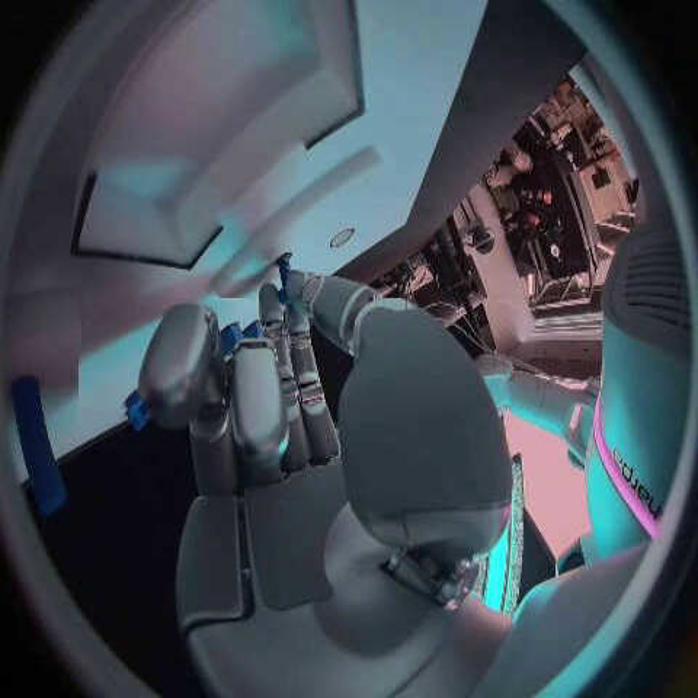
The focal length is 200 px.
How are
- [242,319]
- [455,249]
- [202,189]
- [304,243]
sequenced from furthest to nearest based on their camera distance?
[455,249] > [242,319] > [304,243] > [202,189]

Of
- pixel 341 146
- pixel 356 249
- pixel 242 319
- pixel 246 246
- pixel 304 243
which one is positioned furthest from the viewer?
pixel 356 249

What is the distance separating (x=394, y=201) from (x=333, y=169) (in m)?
0.095

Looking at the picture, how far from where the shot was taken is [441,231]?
0.456 meters

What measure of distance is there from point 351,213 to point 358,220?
20mm

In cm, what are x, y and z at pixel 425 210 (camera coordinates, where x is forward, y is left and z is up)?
(22.6, -10.7, 14.7)

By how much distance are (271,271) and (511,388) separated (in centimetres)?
52.7

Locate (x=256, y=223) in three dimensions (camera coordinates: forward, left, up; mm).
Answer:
(77, 40, 45)

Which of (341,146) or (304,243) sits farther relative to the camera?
(304,243)

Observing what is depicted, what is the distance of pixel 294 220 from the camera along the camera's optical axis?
94mm

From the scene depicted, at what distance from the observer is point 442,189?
0.611ft

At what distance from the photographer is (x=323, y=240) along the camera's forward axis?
0.137 m

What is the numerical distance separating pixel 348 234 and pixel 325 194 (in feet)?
0.214

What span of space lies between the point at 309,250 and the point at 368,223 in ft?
0.208

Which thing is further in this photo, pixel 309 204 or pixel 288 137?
pixel 309 204

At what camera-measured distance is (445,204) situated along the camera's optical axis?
24.9cm

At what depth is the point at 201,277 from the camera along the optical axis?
0.082 metres

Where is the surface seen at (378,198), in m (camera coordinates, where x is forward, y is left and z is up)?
(0.129, -0.025, 0.089)

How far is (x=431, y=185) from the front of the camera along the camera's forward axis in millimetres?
159

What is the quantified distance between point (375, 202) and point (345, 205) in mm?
35

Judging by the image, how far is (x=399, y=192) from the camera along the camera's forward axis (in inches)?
5.46

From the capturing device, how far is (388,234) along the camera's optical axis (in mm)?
235
